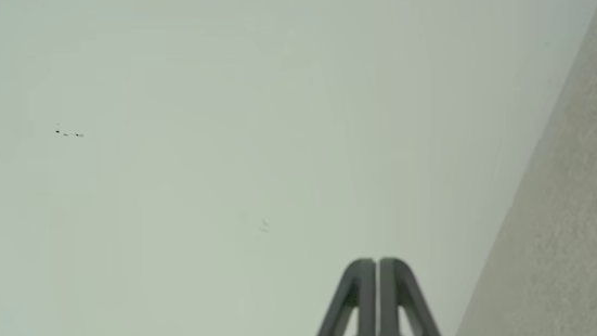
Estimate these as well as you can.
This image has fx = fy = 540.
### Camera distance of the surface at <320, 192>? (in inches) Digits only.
27.8

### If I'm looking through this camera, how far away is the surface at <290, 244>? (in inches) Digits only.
29.7

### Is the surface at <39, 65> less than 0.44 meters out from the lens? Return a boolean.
False

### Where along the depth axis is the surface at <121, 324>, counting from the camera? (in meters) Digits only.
0.883

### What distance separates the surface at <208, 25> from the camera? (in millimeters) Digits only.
630

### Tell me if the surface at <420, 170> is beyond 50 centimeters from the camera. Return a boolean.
True

